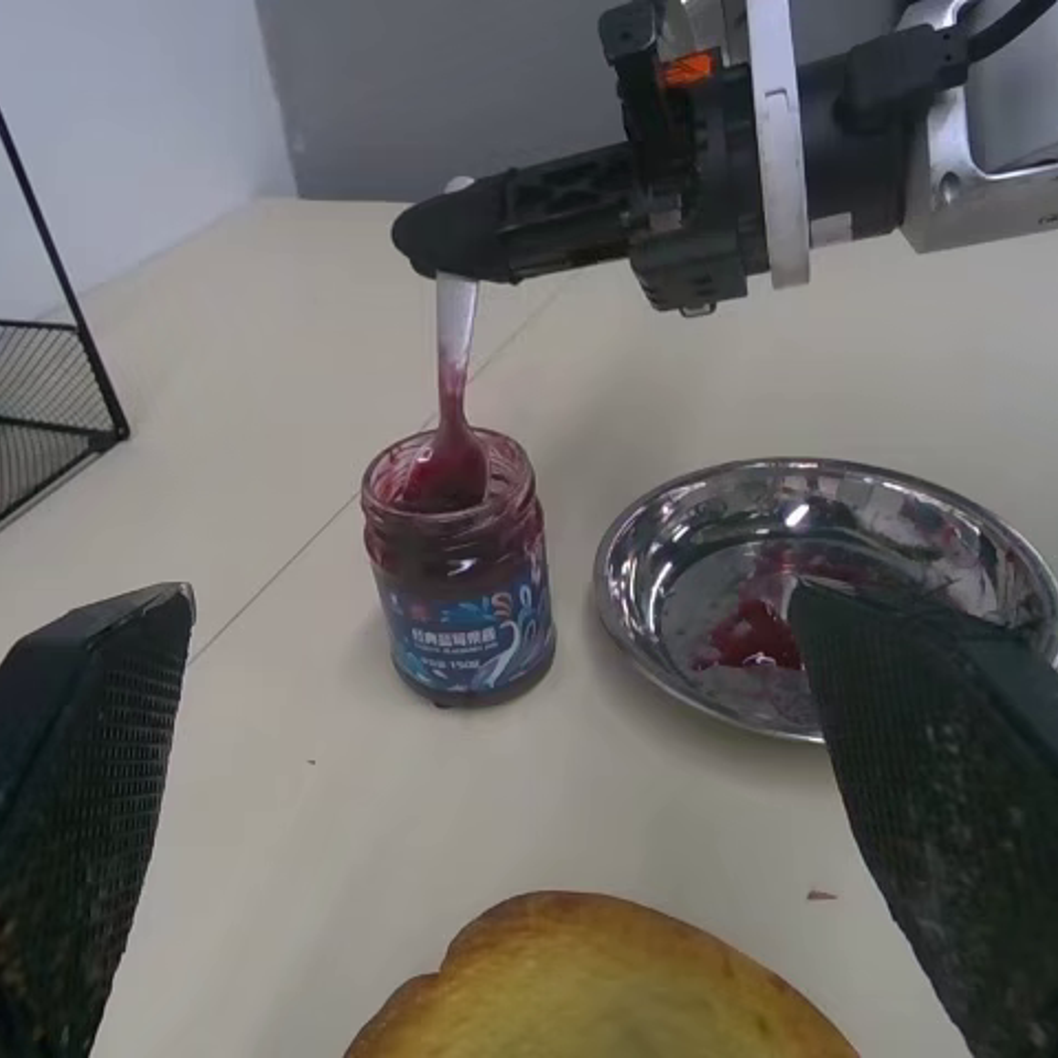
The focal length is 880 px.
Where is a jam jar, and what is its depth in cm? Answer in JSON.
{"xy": [461, 574], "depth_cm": 25.3}
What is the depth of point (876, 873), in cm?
8.5
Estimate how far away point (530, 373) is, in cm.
47.3
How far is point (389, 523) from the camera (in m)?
0.251
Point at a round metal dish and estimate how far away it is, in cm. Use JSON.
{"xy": [721, 538], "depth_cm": 31.7}
